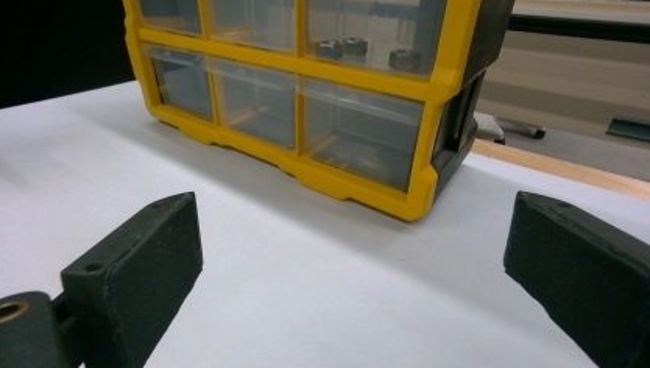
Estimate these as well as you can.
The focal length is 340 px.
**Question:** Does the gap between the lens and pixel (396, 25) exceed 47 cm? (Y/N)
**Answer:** N

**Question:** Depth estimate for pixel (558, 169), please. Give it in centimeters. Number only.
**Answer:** 42.9

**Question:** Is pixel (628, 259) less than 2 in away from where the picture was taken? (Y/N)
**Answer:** N

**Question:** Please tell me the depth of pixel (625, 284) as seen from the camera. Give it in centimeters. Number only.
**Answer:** 6.4

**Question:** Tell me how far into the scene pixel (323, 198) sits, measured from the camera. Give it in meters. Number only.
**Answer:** 0.319

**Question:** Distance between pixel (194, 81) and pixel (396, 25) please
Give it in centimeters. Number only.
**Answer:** 25.8

